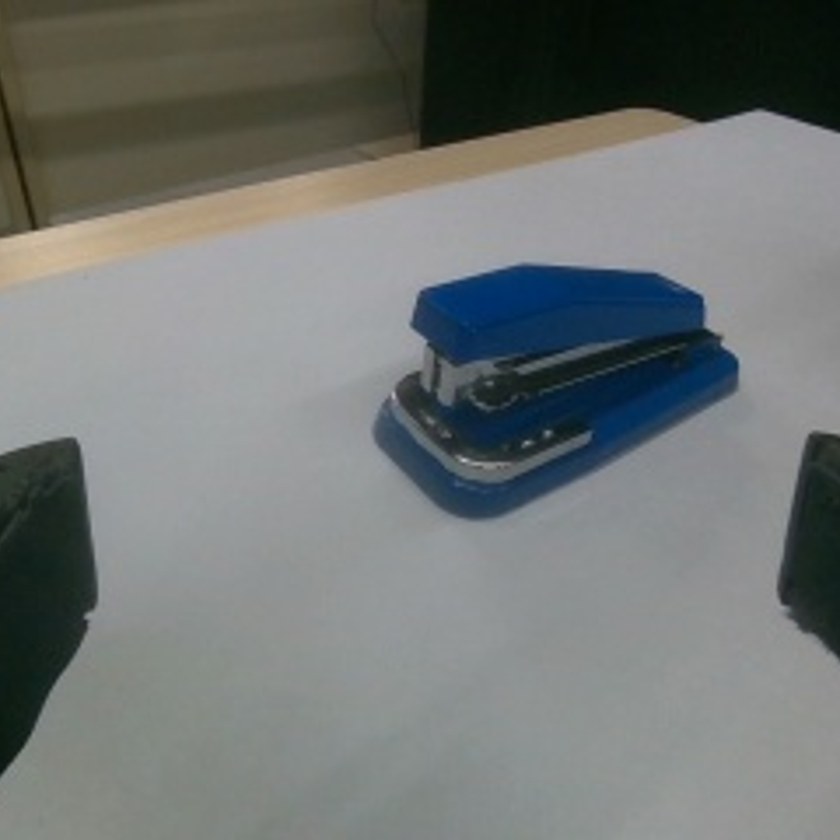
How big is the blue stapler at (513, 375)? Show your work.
True size ≈ 11.4 cm
Endpoints: (380, 443), (683, 291)
Apparent size = √((683 - 380)² + (443 - 291)²) = 339 px
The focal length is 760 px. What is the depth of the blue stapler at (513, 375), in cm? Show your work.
Depth = focal length × true size / apparent size = 760 × 11.4 / 339 = 25.6 cm
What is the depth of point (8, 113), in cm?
127.8
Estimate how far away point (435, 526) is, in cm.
22.1
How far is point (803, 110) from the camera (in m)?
0.84
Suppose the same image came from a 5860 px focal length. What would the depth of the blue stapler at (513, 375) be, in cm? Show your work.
Depth = focal length × true size / apparent size = 5860 × 11.4 / 339 = 197.1 cm
